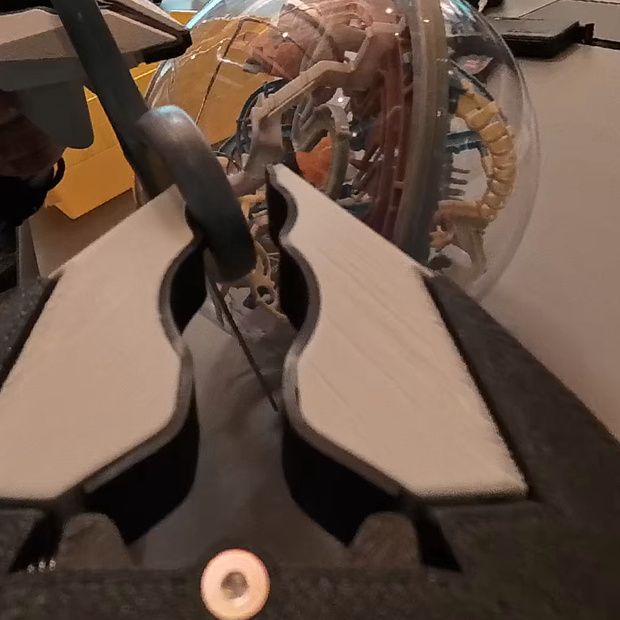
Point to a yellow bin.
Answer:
(103, 135)

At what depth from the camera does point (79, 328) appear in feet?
0.27

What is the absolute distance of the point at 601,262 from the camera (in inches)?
13.81

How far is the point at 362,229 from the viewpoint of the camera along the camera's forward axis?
0.11 m

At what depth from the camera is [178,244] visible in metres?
0.10

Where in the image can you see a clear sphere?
[382,98]

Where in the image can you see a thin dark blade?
[252, 363]

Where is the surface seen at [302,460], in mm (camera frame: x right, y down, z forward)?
(-2, 18, 77)

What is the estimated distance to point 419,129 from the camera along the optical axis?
17.1 centimetres

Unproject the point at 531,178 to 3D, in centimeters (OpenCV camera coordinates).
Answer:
(8.4, -5.3, 22.5)

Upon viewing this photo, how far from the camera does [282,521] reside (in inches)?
10.62

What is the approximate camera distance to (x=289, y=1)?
19.5 centimetres

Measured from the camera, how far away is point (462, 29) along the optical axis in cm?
19.8

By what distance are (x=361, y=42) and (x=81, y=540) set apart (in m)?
0.17
